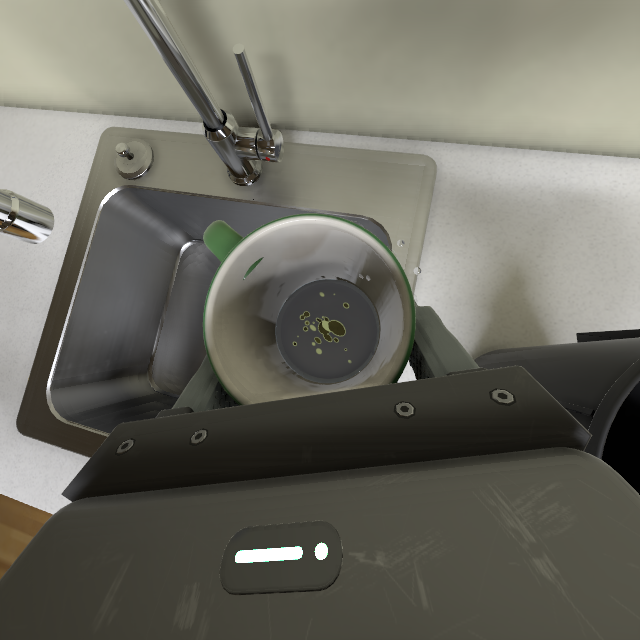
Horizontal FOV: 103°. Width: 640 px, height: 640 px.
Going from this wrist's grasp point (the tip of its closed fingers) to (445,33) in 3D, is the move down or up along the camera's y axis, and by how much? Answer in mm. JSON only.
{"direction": "up", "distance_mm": 257}

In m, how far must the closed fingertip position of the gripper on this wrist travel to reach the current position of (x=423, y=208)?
0.26

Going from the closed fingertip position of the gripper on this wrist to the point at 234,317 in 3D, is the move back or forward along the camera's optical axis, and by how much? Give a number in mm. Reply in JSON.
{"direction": "back", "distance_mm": 38}

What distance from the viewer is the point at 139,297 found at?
1.636ft

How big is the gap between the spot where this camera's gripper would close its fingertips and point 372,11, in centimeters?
28.5

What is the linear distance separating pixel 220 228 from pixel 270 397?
0.08m

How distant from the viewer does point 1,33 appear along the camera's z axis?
1.055ft

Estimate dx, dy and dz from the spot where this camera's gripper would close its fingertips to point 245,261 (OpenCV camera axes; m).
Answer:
(-0.032, -0.021, -0.048)

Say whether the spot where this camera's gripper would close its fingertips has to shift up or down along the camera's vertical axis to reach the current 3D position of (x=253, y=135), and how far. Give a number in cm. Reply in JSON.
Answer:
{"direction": "up", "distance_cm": 21.7}

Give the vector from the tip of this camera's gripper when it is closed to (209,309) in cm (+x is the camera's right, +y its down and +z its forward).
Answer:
(-4.3, 0.0, -5.6)

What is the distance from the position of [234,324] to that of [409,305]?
0.07m

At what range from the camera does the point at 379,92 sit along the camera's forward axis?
294 millimetres

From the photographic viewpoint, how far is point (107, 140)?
1.363ft

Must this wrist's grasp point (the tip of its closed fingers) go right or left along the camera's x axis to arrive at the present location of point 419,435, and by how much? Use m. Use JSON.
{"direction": "right", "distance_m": 0.020}

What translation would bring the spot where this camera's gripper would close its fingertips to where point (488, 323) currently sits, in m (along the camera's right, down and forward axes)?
(0.205, 0.008, 0.155)

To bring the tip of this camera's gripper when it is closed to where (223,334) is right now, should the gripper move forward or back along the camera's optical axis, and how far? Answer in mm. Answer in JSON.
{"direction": "back", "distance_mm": 48}

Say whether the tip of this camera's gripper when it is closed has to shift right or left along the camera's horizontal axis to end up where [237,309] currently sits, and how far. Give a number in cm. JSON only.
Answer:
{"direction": "left", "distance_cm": 3.9}

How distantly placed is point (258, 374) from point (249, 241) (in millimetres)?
60

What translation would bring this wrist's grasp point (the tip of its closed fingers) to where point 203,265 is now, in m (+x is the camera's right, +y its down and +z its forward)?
(-0.259, -0.117, 0.407)

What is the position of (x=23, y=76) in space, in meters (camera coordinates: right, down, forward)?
(-0.451, -0.371, 0.383)
